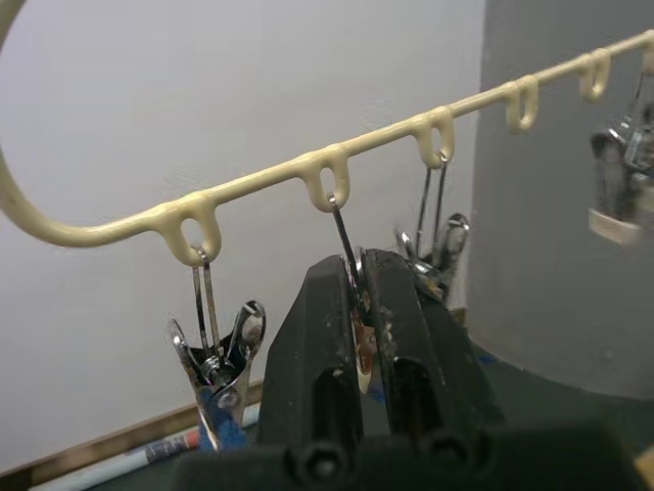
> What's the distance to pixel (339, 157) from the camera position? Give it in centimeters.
11.8
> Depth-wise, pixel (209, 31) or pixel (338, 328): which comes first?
pixel (338, 328)
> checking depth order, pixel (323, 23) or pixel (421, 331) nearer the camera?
pixel (421, 331)
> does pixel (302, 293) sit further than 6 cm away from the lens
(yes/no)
Yes.
